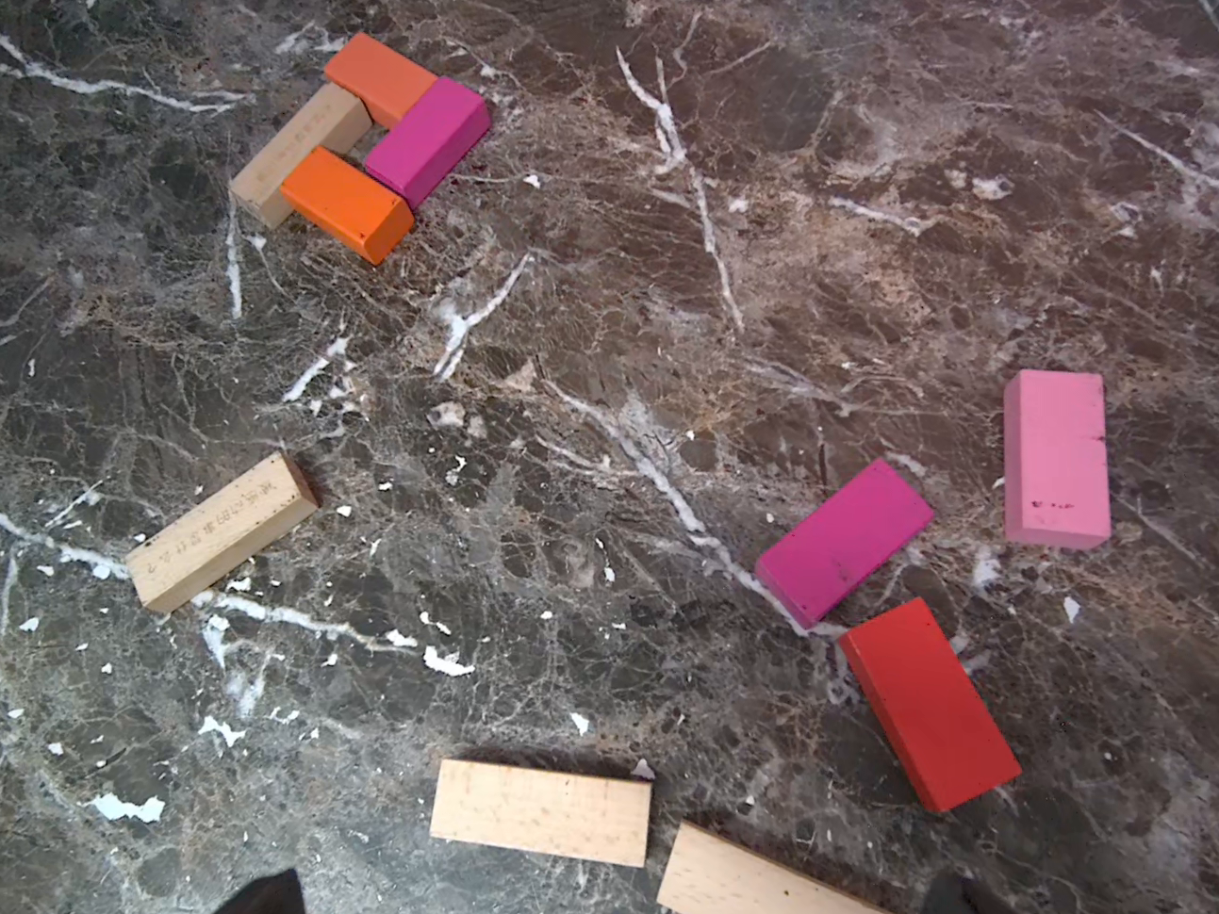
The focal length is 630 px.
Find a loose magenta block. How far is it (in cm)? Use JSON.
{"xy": [844, 541], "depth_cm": 23.1}
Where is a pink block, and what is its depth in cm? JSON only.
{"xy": [1056, 458], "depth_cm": 23.0}
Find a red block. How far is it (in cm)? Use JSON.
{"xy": [927, 701], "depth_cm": 21.3}
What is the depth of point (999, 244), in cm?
27.3
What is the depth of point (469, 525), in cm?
26.5
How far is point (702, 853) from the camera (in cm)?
20.8
